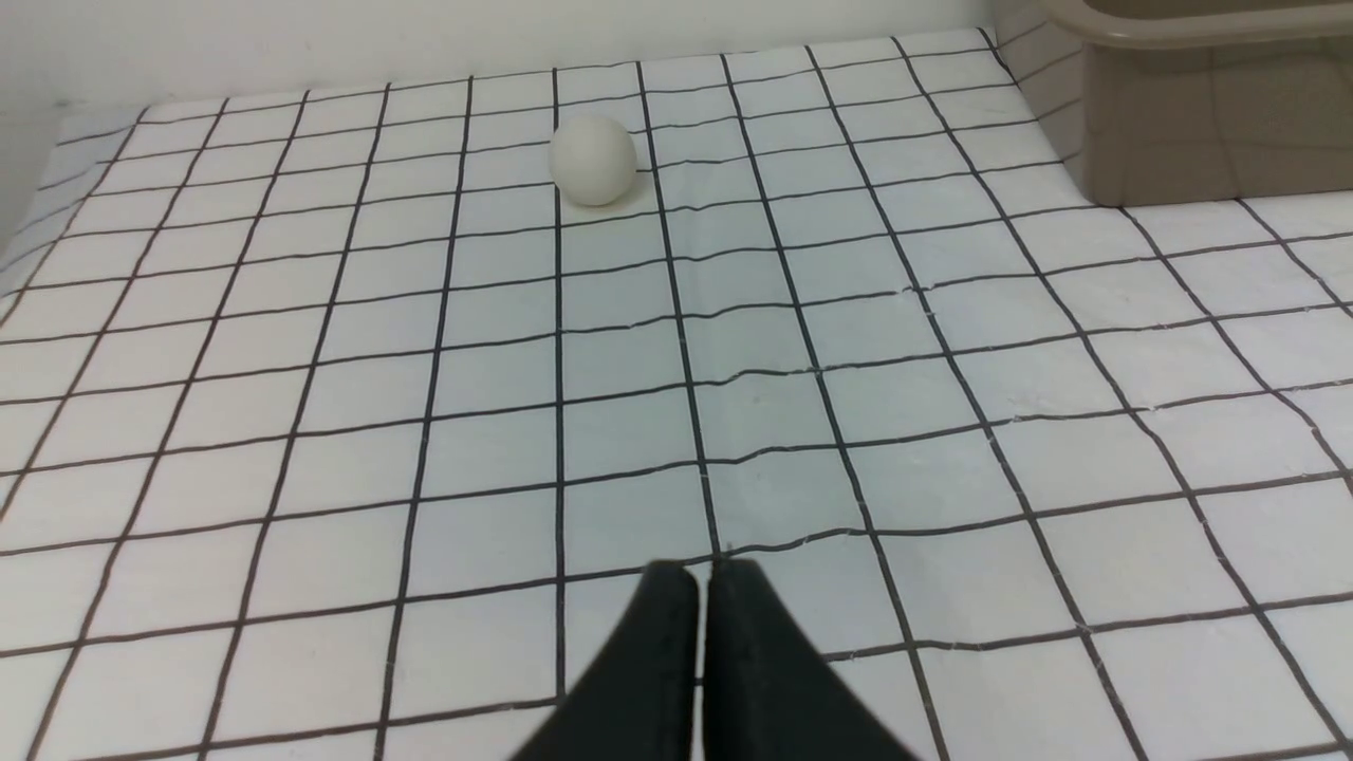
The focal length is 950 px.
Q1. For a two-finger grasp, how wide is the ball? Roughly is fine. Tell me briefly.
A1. Probably around 0.04 m.

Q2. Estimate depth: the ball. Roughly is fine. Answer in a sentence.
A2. That's 0.42 m.

